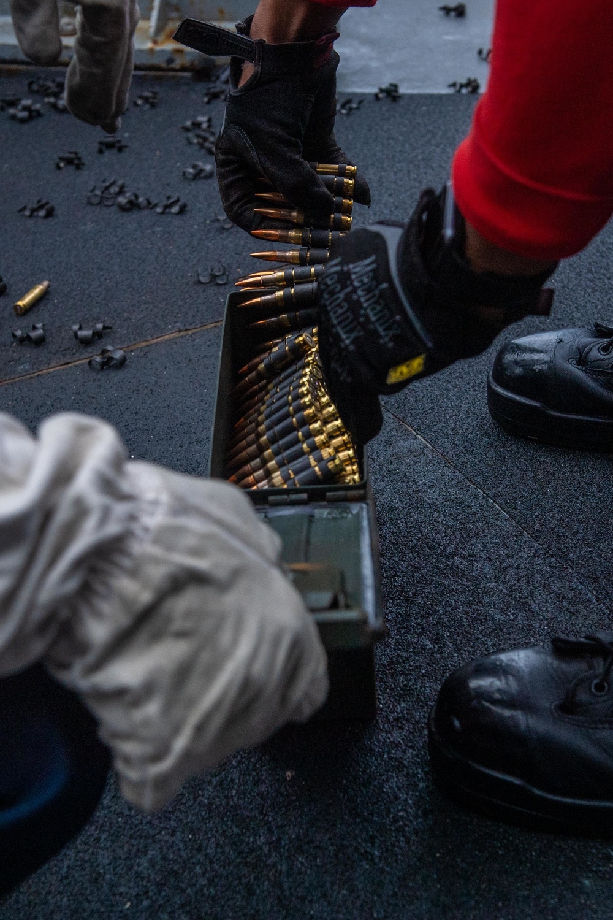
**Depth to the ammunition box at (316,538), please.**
about 62.0 centimetres

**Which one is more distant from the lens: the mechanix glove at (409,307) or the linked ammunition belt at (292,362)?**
the linked ammunition belt

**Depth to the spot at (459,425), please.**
about 91.3 centimetres

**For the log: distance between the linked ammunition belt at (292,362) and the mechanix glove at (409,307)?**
about 23.1 centimetres

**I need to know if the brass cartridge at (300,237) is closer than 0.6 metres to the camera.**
nope

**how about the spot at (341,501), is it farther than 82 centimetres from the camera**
nope

